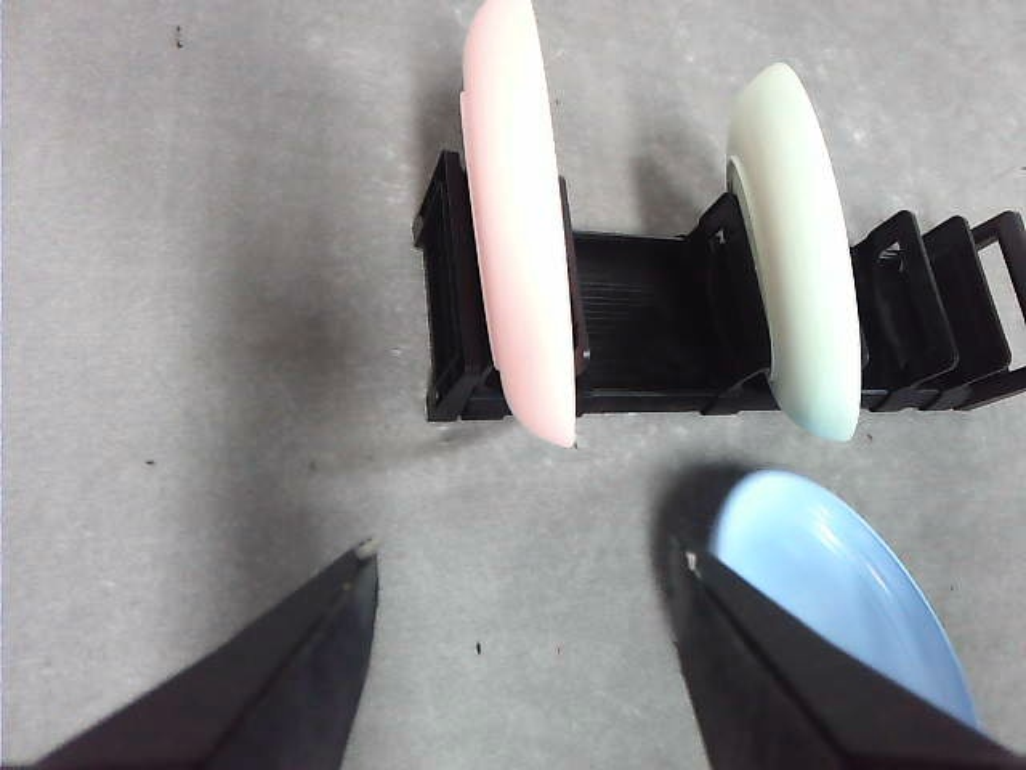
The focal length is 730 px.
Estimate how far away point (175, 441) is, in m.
0.351
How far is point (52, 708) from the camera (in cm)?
30.2
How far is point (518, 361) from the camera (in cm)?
27.7
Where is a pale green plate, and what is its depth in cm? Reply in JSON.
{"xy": [792, 241], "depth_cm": 31.2}
